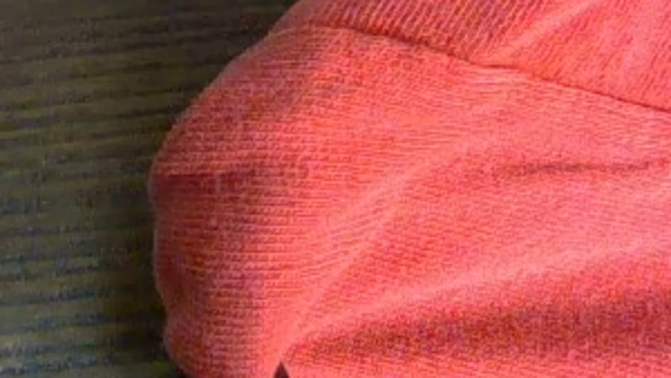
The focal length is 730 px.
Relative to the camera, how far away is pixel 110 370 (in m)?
0.100

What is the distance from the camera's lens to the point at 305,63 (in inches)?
3.43

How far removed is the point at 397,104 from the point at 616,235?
37 millimetres

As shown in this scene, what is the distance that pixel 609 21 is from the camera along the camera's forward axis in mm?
99

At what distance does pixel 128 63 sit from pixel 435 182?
0.143 ft

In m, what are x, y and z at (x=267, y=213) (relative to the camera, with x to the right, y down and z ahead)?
(-0.008, 0.003, 0.087)

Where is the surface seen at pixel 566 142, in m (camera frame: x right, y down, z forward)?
(0.030, -0.006, 0.100)

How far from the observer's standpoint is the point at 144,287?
9.9 centimetres

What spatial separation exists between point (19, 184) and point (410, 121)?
2.07 inches

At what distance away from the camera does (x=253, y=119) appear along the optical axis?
0.282ft

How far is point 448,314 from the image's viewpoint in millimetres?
102

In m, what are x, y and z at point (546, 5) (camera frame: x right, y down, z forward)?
(0.026, -0.023, 0.093)

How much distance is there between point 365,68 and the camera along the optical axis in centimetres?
8.9

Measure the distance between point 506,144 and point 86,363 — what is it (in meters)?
0.064

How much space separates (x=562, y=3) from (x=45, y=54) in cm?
6.7

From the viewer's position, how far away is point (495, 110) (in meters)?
0.097

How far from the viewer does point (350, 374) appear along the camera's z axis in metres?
0.100

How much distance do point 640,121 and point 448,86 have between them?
28mm
